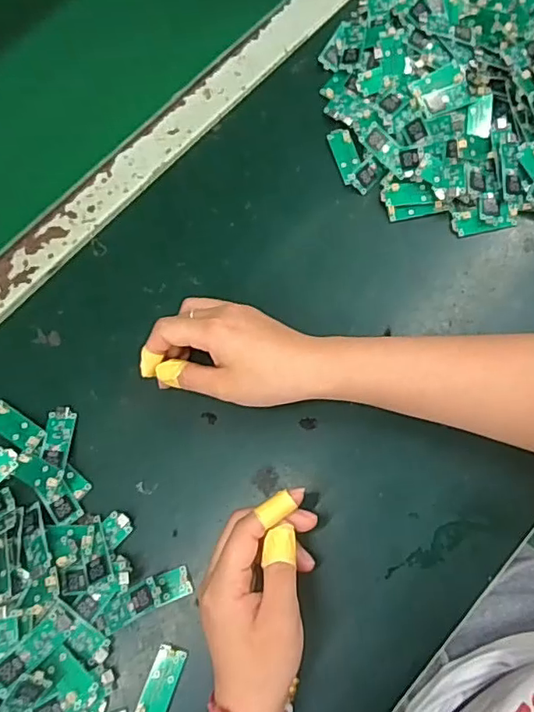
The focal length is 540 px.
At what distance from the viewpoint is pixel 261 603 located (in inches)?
12.04

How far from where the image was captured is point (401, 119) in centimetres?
42.2

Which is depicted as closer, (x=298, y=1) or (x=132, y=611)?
(x=132, y=611)

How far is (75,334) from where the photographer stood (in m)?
0.437

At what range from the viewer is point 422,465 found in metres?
0.373

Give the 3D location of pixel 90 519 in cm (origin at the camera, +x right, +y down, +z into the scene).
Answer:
(-12.0, 11.4, 39.1)

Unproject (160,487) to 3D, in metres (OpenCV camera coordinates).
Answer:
(-0.075, 0.095, 0.399)

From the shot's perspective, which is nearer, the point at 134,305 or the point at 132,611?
the point at 132,611

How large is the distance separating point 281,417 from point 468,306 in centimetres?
16.6

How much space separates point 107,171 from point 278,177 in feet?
0.478

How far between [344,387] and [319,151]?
0.712 ft

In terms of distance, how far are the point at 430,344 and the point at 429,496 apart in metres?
0.108

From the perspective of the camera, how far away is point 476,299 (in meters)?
0.402

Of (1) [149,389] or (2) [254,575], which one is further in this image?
(1) [149,389]

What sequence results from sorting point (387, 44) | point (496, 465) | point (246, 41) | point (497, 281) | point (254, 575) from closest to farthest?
1. point (254, 575)
2. point (496, 465)
3. point (497, 281)
4. point (387, 44)
5. point (246, 41)

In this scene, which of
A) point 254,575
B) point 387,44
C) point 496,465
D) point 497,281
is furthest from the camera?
point 387,44

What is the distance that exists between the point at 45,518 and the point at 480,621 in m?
0.368

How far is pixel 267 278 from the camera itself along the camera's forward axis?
42.6 cm

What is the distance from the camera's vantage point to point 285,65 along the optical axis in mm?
484

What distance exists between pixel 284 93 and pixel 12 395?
333 mm

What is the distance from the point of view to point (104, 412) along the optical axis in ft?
1.365

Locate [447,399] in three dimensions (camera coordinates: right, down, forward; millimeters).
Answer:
(118, 28, 341)

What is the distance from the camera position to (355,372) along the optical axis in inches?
13.72
